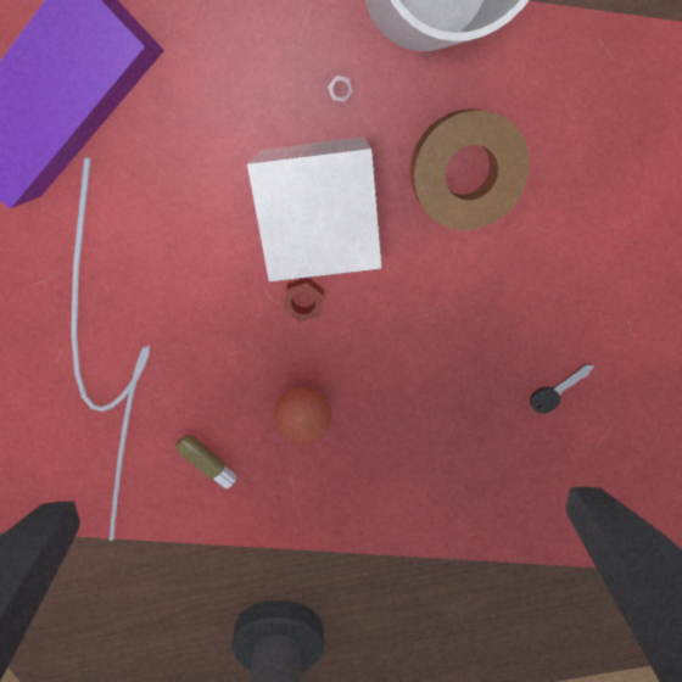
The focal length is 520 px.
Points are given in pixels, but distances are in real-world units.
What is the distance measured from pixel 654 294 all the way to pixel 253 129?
0.297 meters

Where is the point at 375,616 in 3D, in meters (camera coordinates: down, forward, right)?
(0.275, 0.522, 0.035)

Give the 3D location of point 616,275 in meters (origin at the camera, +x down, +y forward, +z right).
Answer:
(-0.045, 0.365, 0.193)

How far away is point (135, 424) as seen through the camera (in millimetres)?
411

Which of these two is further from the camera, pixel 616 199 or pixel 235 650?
pixel 235 650

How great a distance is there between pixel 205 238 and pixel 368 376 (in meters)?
0.155

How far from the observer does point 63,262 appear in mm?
352

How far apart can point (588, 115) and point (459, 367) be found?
7.30 inches

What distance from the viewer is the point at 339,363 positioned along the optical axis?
391mm

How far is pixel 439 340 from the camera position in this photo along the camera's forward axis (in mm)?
384

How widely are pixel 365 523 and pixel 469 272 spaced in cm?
24.2

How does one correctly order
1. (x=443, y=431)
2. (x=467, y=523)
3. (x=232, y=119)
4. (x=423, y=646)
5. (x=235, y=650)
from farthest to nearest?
(x=423, y=646)
(x=235, y=650)
(x=467, y=523)
(x=443, y=431)
(x=232, y=119)

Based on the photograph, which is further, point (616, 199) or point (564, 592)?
point (564, 592)

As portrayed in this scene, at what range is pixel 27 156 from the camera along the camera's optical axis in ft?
0.942

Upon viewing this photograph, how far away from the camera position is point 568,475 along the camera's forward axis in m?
0.444

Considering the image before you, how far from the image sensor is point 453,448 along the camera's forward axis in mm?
429

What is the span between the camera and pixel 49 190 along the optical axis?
33.1 cm
